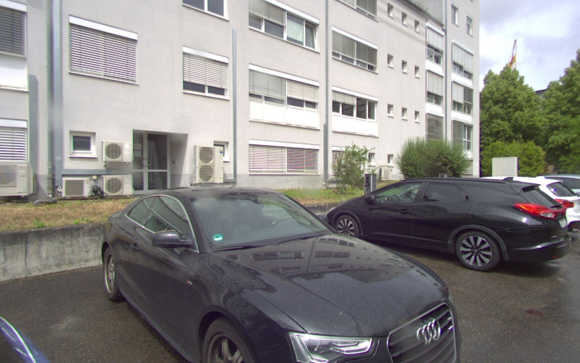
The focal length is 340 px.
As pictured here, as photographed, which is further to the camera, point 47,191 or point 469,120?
point 469,120

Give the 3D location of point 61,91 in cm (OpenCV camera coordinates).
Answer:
(-652, -249, 957)

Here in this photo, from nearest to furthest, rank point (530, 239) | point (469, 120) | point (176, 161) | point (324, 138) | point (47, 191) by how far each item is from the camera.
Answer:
point (530, 239)
point (47, 191)
point (176, 161)
point (324, 138)
point (469, 120)

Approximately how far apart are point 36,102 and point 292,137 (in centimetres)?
950

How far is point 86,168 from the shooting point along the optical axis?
396 inches

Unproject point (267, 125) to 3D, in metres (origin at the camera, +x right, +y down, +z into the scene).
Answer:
(-0.99, -2.35, 14.57)

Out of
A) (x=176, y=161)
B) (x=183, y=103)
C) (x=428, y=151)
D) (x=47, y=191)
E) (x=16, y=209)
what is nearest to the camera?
(x=16, y=209)

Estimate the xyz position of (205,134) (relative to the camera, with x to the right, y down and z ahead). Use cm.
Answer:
(-315, -171, 1259)

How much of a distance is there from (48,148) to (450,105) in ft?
87.5

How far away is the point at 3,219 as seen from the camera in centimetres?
573

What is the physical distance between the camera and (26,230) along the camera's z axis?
16.0 ft

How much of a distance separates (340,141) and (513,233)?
43.6 ft

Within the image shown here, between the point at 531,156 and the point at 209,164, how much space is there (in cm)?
2352

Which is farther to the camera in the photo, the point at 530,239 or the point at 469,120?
the point at 469,120

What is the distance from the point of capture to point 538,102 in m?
37.4

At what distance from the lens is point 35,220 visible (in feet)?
17.2

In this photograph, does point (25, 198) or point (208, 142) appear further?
point (208, 142)

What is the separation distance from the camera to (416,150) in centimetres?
1614

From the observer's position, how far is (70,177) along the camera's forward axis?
9783mm

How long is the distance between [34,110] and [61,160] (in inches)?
56.0

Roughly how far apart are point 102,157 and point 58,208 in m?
2.72

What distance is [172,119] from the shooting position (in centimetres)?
1176

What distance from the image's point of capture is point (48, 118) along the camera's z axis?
9309 millimetres
